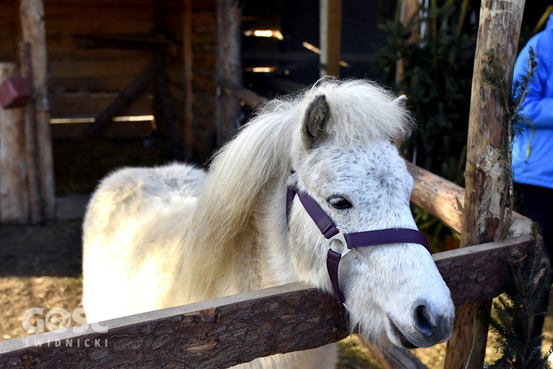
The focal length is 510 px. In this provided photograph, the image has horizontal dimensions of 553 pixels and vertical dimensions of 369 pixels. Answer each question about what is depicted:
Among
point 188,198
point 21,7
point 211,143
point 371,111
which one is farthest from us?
point 211,143

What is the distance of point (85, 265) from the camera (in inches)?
116

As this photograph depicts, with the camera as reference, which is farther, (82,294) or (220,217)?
(82,294)

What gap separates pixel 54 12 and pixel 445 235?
21.0ft

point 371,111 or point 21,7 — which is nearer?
point 371,111

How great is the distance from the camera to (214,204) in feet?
5.65

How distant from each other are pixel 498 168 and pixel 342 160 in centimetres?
68

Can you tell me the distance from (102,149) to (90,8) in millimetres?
2121

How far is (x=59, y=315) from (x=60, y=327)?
0.77 metres

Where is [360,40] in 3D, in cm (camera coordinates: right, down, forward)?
(99, -171, 606)

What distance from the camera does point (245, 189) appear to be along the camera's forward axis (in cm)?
170

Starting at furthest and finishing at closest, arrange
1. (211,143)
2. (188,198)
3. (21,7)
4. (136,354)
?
1. (211,143)
2. (21,7)
3. (188,198)
4. (136,354)

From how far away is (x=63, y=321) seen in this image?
3256 mm

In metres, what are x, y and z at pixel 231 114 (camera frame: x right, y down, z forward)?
(-0.53, -0.82, 5.96)

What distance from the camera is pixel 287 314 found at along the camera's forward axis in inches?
57.1

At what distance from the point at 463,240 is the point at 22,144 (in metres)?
4.79

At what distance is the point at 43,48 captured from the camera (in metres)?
5.21

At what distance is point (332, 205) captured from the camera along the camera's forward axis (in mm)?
1466

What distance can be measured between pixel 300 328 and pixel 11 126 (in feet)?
15.7

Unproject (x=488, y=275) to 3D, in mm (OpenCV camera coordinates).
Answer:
(740, 318, 1786)

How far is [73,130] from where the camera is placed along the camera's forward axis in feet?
26.3

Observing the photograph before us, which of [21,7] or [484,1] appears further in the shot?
[21,7]

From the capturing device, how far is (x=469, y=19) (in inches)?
166
